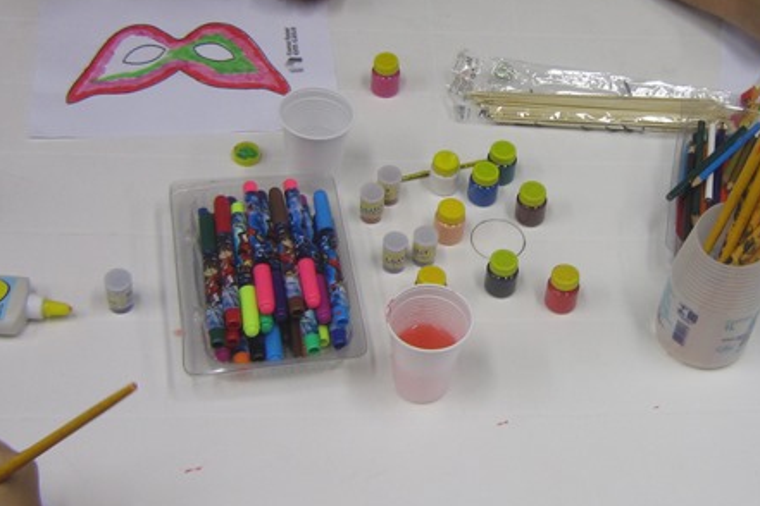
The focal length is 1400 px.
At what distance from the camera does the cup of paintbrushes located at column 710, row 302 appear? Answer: Measured from the camera, the cup of paintbrushes located at column 710, row 302 is 102.4 cm away.
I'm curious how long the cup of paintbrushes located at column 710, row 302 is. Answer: The actual length of the cup of paintbrushes located at column 710, row 302 is close to 12.0 cm.
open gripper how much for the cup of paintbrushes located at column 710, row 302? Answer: The width across the cup of paintbrushes located at column 710, row 302 works out to 7.2 cm.
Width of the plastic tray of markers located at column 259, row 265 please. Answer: The estimated width of the plastic tray of markers located at column 259, row 265 is 13.8 cm.
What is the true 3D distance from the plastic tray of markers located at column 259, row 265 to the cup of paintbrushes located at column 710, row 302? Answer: The segment joining the plastic tray of markers located at column 259, row 265 and the cup of paintbrushes located at column 710, row 302 has a length of 33.7 cm.
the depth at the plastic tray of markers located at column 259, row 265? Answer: The plastic tray of markers located at column 259, row 265 is at a depth of 105.5 cm.
